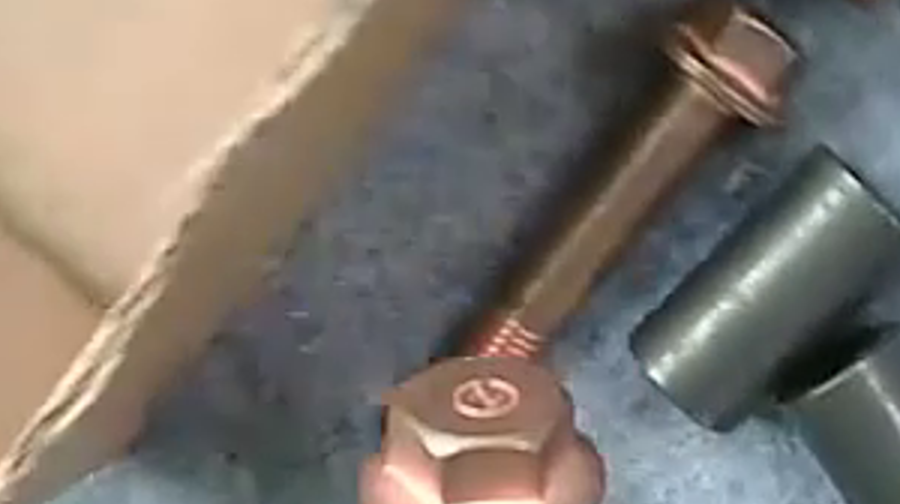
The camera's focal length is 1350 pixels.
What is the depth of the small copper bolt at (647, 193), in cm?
16.8
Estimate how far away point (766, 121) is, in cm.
15.7
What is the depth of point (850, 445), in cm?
16.2
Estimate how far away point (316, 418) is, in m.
0.192
